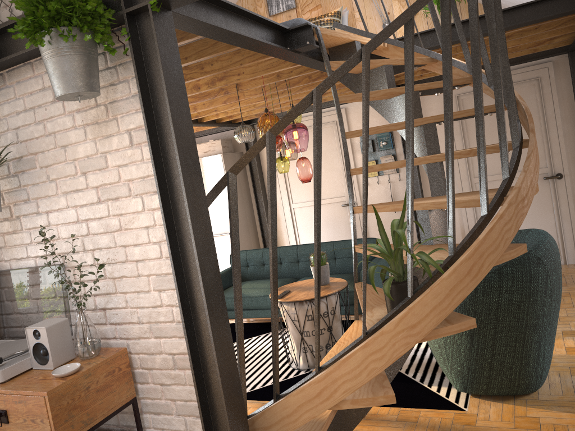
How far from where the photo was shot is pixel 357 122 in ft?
21.5

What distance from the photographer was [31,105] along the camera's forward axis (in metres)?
2.38

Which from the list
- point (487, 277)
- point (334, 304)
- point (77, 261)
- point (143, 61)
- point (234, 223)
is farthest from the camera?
point (334, 304)

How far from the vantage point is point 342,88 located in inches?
223

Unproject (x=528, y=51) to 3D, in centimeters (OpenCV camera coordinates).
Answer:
(251, -149, 518)

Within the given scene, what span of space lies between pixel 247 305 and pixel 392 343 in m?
3.34

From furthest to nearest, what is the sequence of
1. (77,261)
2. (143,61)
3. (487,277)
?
(487,277)
(77,261)
(143,61)

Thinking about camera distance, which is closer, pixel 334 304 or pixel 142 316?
pixel 142 316

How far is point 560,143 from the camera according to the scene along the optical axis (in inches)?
220

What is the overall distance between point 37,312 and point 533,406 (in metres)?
2.82

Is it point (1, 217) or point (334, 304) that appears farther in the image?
point (334, 304)

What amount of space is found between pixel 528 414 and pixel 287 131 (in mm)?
2613

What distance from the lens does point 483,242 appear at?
207 cm

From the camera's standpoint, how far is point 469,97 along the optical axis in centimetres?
595

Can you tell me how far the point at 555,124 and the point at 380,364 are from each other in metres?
4.69

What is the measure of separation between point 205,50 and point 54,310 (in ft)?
5.43

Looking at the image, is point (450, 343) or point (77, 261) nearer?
point (77, 261)

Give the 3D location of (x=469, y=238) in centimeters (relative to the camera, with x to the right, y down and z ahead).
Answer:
(77, 19, 212)

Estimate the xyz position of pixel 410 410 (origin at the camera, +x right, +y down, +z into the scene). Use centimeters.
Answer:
(77, 136, 314)

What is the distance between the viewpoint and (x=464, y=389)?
3148 millimetres

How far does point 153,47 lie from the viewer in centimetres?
199

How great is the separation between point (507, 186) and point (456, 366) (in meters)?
1.41

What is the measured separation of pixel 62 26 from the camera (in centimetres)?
197
